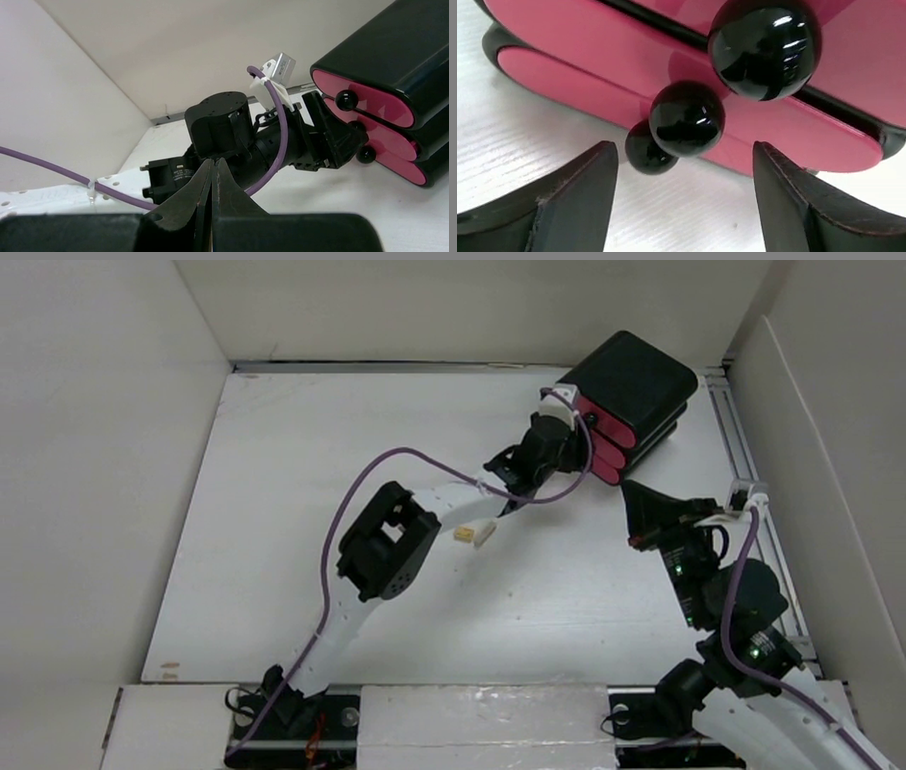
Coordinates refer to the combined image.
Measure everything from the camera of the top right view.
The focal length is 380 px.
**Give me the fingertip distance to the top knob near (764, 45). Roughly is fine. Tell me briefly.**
The separation between the fingertips and the top knob near (764, 45) measures 7 centimeters.

